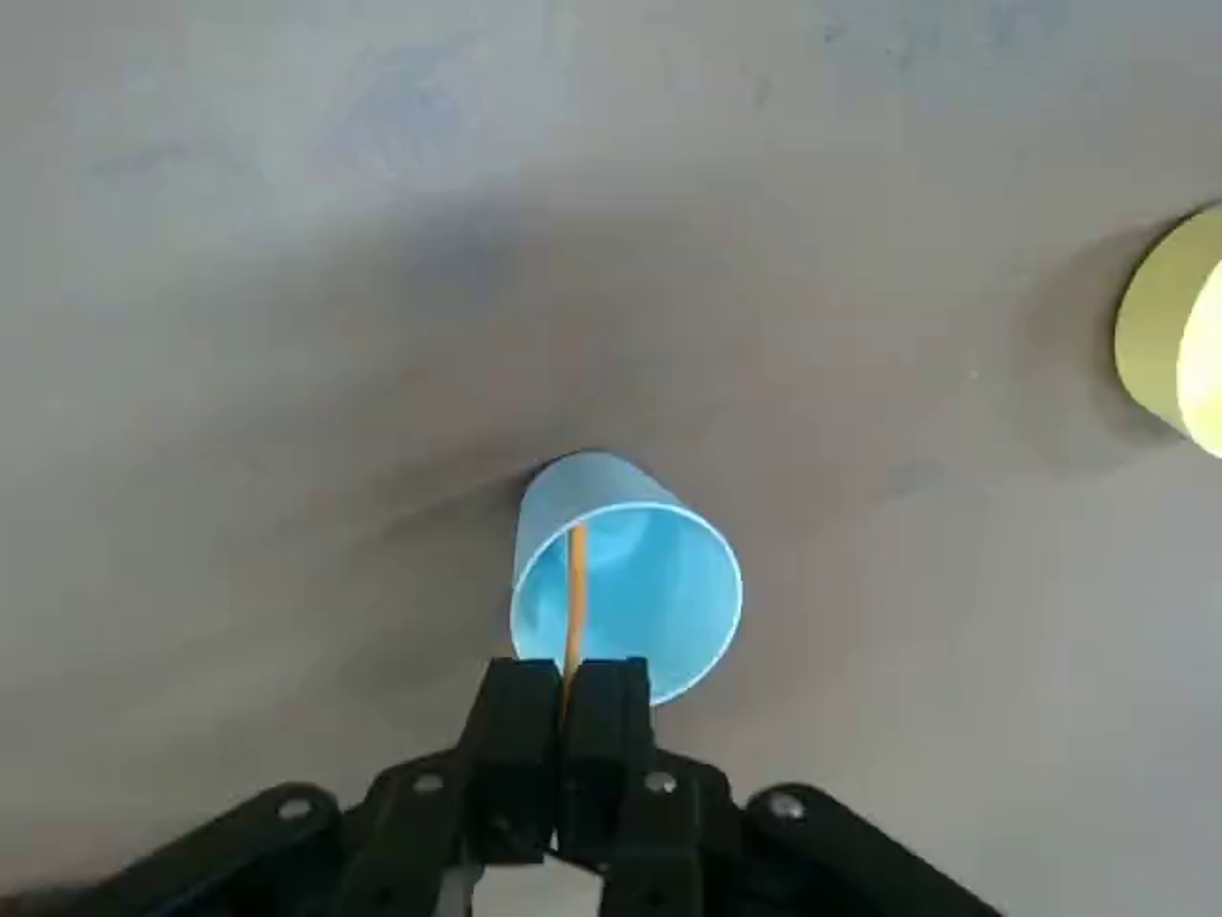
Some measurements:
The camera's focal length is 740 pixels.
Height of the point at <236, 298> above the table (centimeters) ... 0.0
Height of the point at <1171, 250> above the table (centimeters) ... 1.5
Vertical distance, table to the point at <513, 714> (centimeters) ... 17.9
